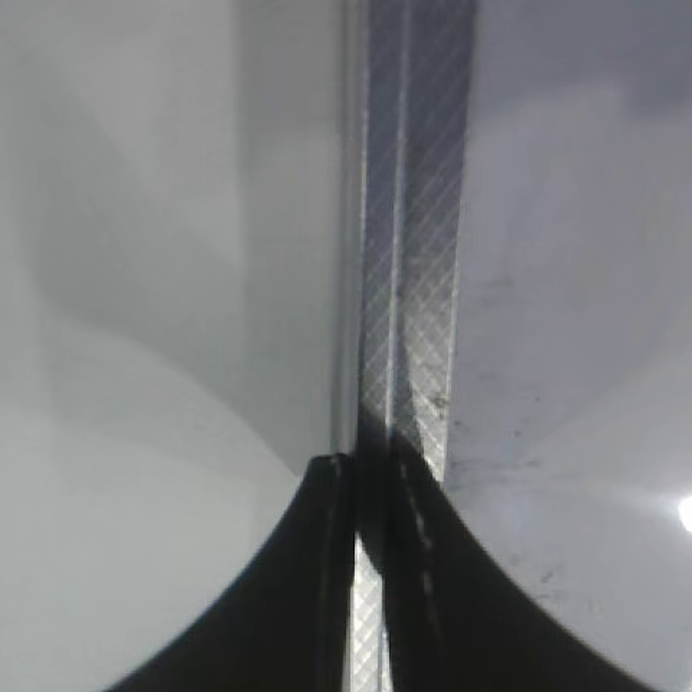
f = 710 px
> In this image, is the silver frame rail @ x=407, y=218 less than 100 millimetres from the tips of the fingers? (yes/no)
Yes
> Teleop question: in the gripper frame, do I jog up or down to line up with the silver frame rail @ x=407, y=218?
Up
